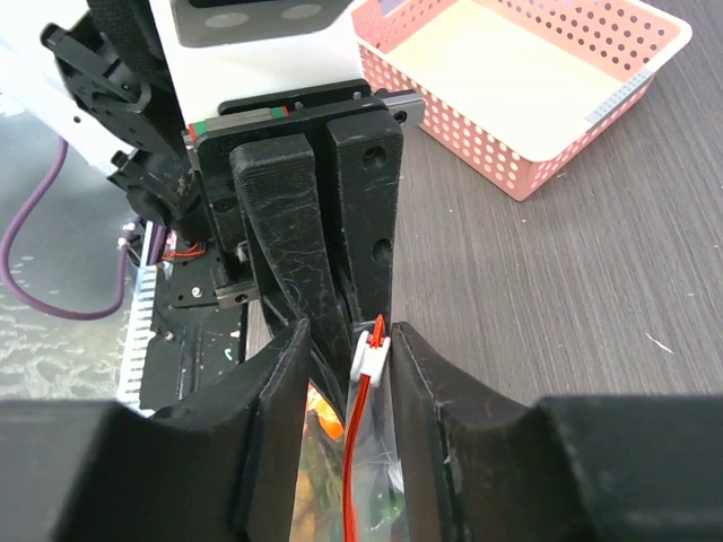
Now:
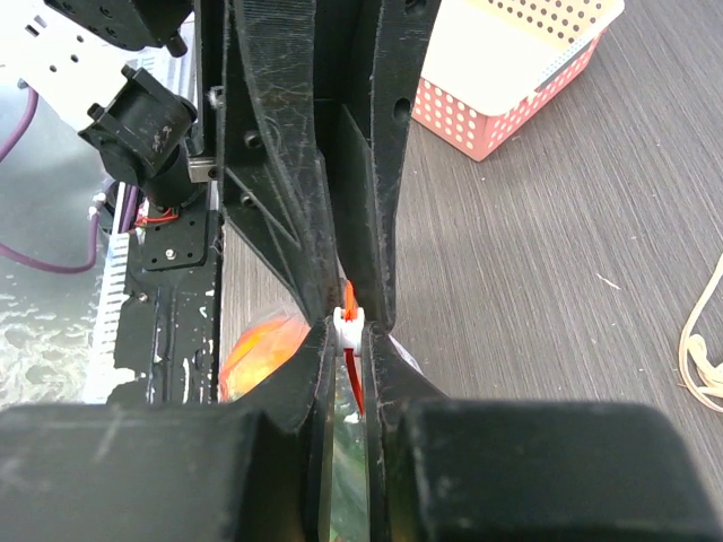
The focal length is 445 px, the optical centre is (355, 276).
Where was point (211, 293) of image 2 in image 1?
[236, 334]
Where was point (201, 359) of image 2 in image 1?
hidden
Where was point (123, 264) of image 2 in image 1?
[150, 299]
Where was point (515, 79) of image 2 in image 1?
[562, 108]
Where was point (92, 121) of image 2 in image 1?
[116, 169]
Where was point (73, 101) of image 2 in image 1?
[100, 150]
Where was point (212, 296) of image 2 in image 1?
[238, 337]
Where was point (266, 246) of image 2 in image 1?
moved
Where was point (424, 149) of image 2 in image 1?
[461, 185]
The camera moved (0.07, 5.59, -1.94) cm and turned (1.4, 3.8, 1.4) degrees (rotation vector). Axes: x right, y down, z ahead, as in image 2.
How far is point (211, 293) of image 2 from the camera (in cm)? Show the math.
Match in image 1: (236, 334)
Lens distortion: small
Without the rotation = (236, 334) rotated by (-1.4, -3.8, -1.4) degrees = (205, 350)
Shift in y = 350 - 293 = 57 px
Pixels from centre = 350 - 276 = 74 px
Depth = (focal length * move down - pixels from centre * move ahead) / shift = (445 * 5.59 - 74 * (-1.94)) / 57 = (2487.55 - (-143.56)) / 57 = 2631.11 / 57 = 46.2 cm
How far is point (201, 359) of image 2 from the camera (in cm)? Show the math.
Match in image 1: hidden, so can't triangulate
Depth by eye: about 42.9 cm
